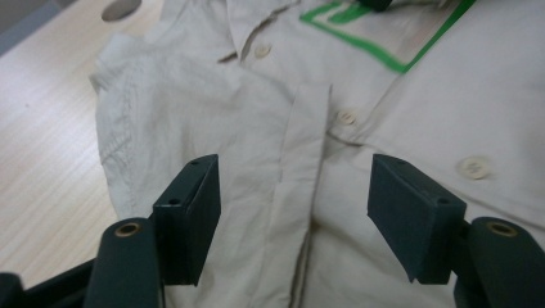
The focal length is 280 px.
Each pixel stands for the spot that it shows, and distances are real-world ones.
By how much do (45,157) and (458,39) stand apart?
324 millimetres

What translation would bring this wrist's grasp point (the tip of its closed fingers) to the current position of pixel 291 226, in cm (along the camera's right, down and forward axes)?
(0.1, 3.1, 3.6)

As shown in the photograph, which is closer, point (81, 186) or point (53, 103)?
point (81, 186)

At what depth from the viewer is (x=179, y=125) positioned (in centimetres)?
19.2

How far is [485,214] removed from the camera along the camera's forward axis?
0.14 metres

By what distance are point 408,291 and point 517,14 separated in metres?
0.21

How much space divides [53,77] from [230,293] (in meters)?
0.28

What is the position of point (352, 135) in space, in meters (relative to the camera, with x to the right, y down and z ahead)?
(0.050, -0.012, 0.174)

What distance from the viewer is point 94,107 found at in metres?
0.24

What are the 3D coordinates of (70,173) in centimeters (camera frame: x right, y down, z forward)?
(-14.9, 1.4, 20.5)

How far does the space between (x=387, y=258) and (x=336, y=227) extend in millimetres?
28

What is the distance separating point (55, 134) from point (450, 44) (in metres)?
0.31

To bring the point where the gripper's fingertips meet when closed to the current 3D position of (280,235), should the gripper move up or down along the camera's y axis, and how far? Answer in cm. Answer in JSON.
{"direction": "down", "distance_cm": 3.6}

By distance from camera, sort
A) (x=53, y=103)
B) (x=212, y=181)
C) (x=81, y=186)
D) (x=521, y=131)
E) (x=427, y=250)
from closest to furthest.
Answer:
(x=427, y=250), (x=212, y=181), (x=521, y=131), (x=81, y=186), (x=53, y=103)

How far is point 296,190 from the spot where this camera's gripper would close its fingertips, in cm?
4.5

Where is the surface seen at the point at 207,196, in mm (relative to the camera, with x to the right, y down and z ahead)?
(-20, 13, 86)

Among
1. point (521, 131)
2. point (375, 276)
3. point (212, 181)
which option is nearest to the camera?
point (212, 181)

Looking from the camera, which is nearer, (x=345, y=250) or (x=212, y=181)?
(x=212, y=181)

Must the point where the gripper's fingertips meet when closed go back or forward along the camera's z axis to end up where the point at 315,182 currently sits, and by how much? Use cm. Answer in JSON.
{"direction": "forward", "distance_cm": 4.3}

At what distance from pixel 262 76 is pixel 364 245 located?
12.4 centimetres

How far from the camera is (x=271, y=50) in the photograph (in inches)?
8.14

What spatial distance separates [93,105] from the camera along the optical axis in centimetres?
23.9

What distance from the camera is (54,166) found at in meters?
0.21

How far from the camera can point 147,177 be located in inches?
7.10

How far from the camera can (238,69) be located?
195 mm

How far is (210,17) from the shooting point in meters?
0.27

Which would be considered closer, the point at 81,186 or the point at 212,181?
the point at 212,181
